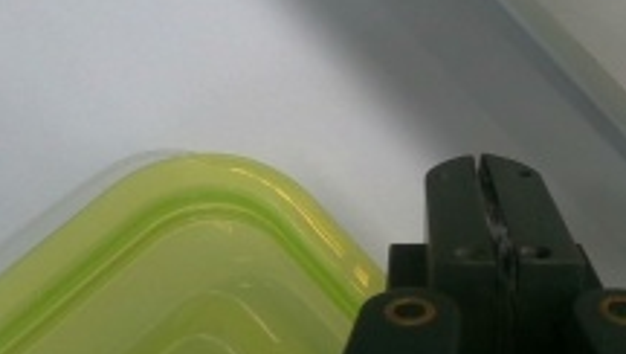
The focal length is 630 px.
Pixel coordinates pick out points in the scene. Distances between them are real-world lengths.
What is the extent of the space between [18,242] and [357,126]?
0.275 ft

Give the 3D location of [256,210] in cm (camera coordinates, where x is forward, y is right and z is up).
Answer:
(15.9, -1.3, -0.8)

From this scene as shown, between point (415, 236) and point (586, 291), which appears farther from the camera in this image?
point (415, 236)

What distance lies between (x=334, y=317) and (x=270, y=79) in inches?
2.47

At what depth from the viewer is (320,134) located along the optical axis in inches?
6.41

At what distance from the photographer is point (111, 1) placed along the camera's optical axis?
0.174 metres

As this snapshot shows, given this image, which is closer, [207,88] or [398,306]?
[398,306]

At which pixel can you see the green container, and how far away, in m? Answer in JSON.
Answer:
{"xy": [146, 306], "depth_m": 0.155}

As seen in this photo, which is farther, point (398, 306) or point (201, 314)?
point (201, 314)

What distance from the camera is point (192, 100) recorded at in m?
0.167

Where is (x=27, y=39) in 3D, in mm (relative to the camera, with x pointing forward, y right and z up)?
(173, -70, 35)

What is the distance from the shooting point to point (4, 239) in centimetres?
16.0

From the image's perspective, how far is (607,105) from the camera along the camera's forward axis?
0.498 feet

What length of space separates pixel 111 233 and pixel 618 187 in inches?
5.01

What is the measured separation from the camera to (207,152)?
163mm

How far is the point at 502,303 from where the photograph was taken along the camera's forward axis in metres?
0.076

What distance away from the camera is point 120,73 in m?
0.169

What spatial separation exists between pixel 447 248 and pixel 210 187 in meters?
0.090
